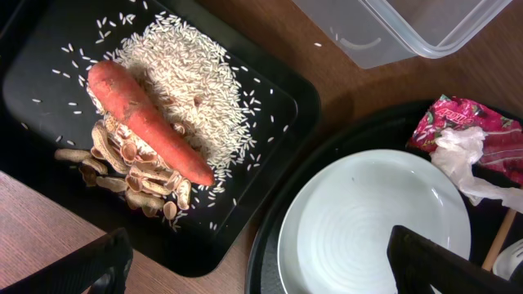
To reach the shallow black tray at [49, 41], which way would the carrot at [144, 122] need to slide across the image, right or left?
left
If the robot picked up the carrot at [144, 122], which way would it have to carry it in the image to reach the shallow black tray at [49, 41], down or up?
up
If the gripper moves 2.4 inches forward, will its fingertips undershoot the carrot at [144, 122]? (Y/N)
Y
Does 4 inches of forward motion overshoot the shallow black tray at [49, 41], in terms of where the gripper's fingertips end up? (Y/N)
N
